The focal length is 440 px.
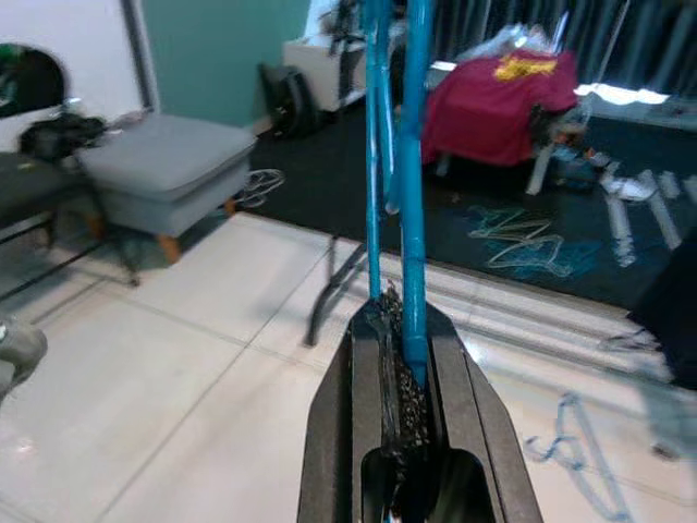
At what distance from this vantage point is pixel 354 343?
0.083 metres

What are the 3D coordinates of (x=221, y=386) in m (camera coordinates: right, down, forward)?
(-0.303, 0.304, 1.059)

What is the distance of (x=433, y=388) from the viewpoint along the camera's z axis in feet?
0.251

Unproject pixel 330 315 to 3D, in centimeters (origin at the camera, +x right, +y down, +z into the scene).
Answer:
(-5.2, 16.5, 128.8)

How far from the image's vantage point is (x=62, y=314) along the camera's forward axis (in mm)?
1236

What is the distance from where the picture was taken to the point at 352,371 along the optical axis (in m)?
0.079

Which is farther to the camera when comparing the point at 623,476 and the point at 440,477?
the point at 623,476

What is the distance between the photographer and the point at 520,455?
2.74 inches

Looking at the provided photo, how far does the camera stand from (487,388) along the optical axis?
0.258ft

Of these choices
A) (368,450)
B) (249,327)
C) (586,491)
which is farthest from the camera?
(249,327)

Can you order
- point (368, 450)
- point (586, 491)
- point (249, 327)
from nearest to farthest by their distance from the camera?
point (368, 450)
point (586, 491)
point (249, 327)

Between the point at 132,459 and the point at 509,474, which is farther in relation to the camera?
the point at 132,459

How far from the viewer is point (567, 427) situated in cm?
101.2

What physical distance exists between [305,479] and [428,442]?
0.020 meters

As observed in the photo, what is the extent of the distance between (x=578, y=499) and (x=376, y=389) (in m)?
1.025

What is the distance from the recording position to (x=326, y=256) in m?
1.552

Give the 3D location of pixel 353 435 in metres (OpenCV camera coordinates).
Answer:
(0.001, 0.027, 0.068)

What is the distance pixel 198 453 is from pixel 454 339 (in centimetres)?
97.3

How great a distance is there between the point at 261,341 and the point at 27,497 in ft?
1.831

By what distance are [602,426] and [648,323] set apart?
0.259 meters

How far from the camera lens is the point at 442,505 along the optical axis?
0.071m

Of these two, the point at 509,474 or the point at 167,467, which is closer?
the point at 509,474

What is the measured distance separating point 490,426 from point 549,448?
1.059 metres
